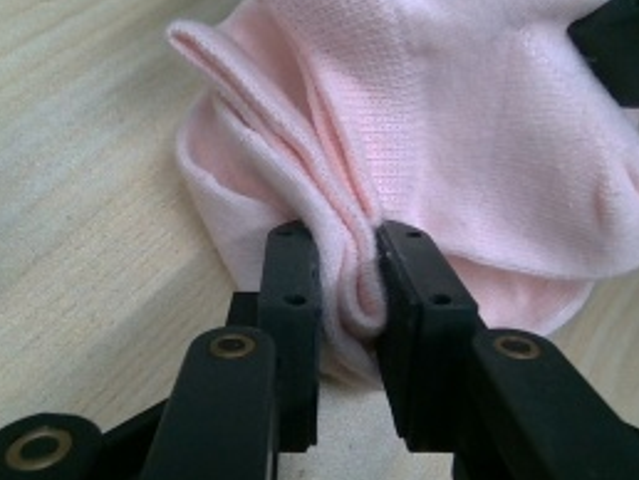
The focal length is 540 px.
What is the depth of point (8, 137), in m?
0.106
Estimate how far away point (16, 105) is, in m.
0.108
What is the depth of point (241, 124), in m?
0.088
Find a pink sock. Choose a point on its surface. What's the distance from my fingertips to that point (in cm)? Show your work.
Where the fingertips would meet: pixel (354, 277), depth ≈ 11.2 cm
Pink sock: pixel (407, 105), depth ≈ 9.0 cm
Ahead = object depth - fingertip depth = 9.0 - 11.2 = -2.2 cm
Right of the fingertips ≈ 0.7 cm
Down from the fingertips ≈ -2.9 cm
Distance = √(ahead² + right² + down²) = √((-2.2)² + 0.7² + (-2.9)²) = 3.7 cm
